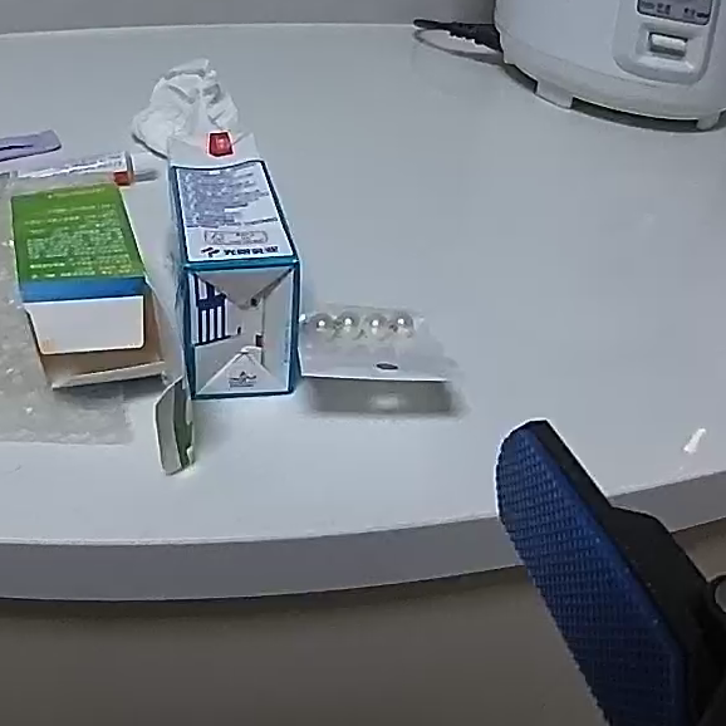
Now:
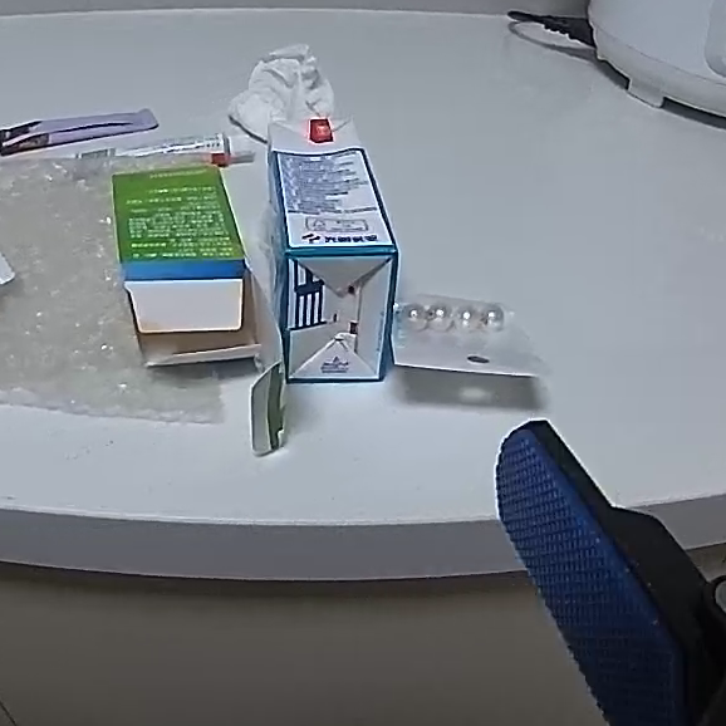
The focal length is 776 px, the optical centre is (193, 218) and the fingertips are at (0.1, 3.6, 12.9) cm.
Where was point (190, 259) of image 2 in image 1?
[89, 278]
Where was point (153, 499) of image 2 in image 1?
[64, 522]
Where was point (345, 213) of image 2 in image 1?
[245, 225]
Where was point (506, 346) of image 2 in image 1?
[417, 351]
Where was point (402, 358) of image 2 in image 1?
[310, 369]
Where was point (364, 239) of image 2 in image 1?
[265, 250]
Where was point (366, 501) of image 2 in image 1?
[281, 515]
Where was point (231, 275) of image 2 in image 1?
[132, 293]
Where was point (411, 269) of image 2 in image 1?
[312, 278]
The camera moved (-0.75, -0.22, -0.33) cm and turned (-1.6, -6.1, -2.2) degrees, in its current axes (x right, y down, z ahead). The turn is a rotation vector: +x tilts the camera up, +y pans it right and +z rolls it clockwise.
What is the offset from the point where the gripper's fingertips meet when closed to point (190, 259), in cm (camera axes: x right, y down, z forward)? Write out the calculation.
Same point in image 1: (89, 278)
Lens distortion: too large to triangulate
Estimated depth ≈ 28.3 cm
Right of the camera = (x - centre x) * depth / focal length = (190 - 193) * 28.3 / 776 = -0.1 cm
Down from the camera = (y - centre y) * depth / focal length = (259 - 218) * 28.3 / 776 = 1.5 cm
From the fingertips = (right, down, depth) - fingertips = (-0.1, 1.5, 28.3) - (0.1, 3.6, 12.9) = (-0.2, -2.1, 15.4) cm
Between the fingers? no
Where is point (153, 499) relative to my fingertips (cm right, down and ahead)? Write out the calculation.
Same point in image 1: (64, 522)
Lens distortion: too large to triangulate
Estimated depth ≈ 25.7 cm
Right of the camera ≈ -1.4 cm
Down from the camera ≈ 9.8 cm
From the fingertips = (right, down, depth) - fingertips = (-1.4, 9.8, 25.7) - (0.1, 3.6, 12.9) = (-1.5, 6.2, 12.8) cm
Between the fingers? no
